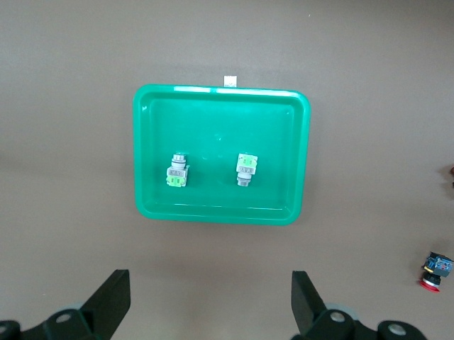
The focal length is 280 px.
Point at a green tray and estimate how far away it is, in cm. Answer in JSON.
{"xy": [203, 123], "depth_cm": 54.8}
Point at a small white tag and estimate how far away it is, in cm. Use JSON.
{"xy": [229, 79], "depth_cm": 53.0}
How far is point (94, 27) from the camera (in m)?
0.514
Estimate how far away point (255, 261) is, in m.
0.607
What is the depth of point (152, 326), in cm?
64.7
